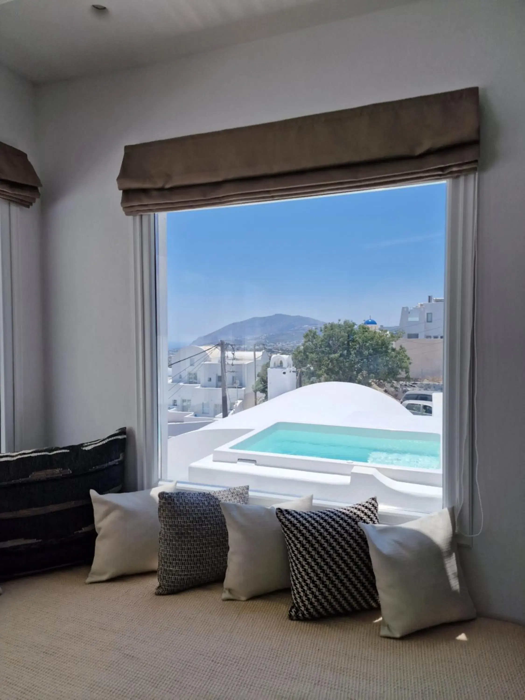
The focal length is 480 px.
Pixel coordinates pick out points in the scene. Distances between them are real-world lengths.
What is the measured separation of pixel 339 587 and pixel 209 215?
64.4 inches

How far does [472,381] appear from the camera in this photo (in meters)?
1.74

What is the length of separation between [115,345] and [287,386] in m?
0.86

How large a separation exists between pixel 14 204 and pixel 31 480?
1.28m

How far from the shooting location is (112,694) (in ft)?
4.37

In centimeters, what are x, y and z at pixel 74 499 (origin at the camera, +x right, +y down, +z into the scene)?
(-79, 63, 202)

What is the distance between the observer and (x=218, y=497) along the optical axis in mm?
1963

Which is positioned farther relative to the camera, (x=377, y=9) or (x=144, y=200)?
(x=144, y=200)

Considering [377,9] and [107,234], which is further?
[107,234]

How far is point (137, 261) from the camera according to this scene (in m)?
2.23

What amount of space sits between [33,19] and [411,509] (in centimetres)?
245

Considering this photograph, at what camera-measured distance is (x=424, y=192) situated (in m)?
1.87

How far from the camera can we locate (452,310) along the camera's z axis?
1.77 meters

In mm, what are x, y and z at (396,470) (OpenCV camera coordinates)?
(545, 487, 1938)

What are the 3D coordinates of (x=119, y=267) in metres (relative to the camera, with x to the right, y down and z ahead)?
(-0.69, -0.40, 2.28)

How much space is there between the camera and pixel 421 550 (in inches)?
64.7

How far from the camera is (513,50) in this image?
1659 mm

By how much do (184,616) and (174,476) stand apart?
0.73 meters

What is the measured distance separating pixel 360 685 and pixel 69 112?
265 centimetres

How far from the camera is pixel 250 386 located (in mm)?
2188

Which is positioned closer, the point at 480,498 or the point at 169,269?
the point at 480,498
